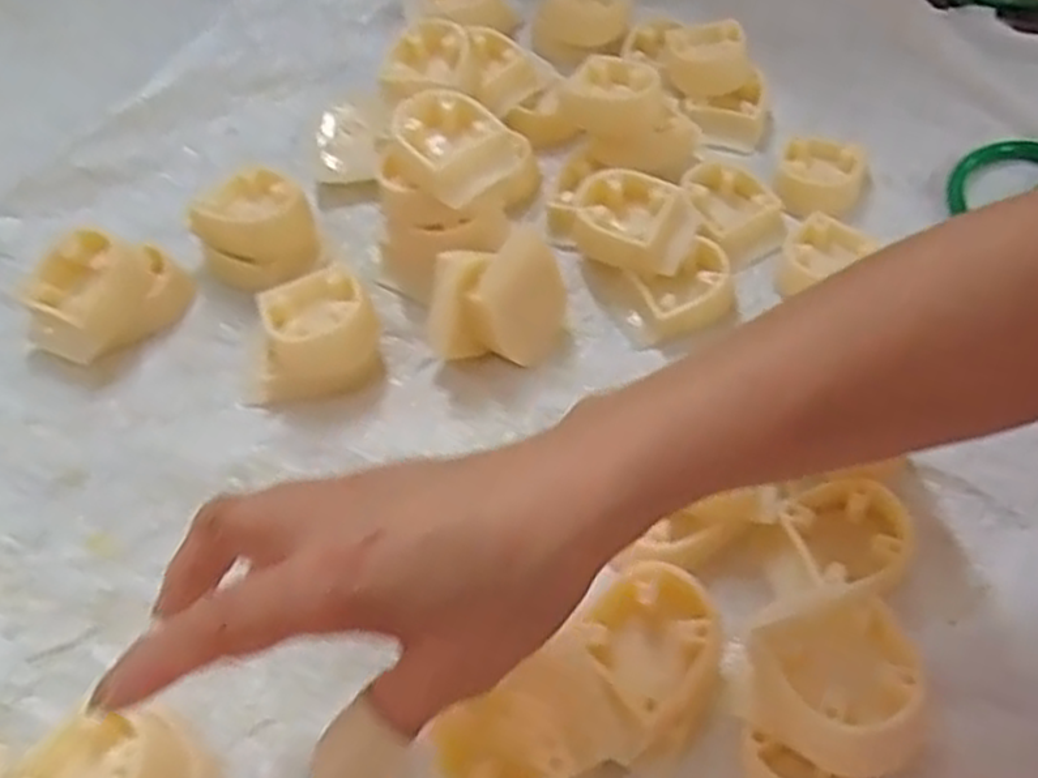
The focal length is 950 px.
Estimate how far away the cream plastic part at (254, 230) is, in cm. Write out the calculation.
Edge pixels: (235, 174), (282, 283)
True size: about 6.1 cm
Apparent size = sqrt((282 - 235)^2 + (283 - 174)^2) = 119 px
Distance = focal length * true size / apparent size = 950 * 6.1 / 119 = 48.7 cm
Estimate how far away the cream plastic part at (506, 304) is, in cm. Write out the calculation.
Edge pixels: (522, 225), (522, 366)
True size: about 6.6 cm
Apparent size = 366 - 225 = 141 px
Distance = focal length * true size / apparent size = 950 * 6.6 / 141 = 44.5 cm
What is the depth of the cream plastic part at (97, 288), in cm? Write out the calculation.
Edge pixels: (21, 295), (194, 295)
True size: about 8.4 cm
Apparent size = 194 - 21 = 173 px
Distance = focal length * true size / apparent size = 950 * 8.4 / 173 = 46.1 cm
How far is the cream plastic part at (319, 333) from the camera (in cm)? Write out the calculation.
Edge pixels: (320, 269), (320, 398)
True size: about 6.0 cm
Apparent size = 398 - 269 = 129 px
Distance = focal length * true size / apparent size = 950 * 6.0 / 129 = 44.2 cm
